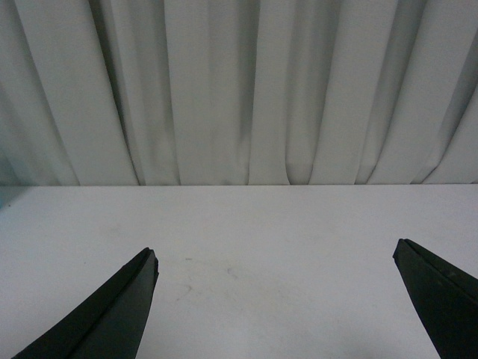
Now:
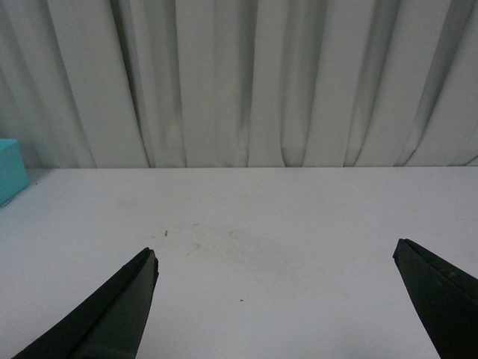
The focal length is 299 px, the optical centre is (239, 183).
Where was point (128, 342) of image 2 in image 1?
on the gripper
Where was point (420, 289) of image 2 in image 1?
on the gripper
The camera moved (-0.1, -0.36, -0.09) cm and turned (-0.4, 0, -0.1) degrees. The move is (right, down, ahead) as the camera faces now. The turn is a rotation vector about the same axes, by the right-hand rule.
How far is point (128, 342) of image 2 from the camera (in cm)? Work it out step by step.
In image 1: it moves with the camera, so can't triangulate
Depth ≈ 8.1 cm
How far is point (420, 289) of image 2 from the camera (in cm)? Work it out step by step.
In image 1: it moves with the camera, so can't triangulate
Depth ≈ 8.8 cm
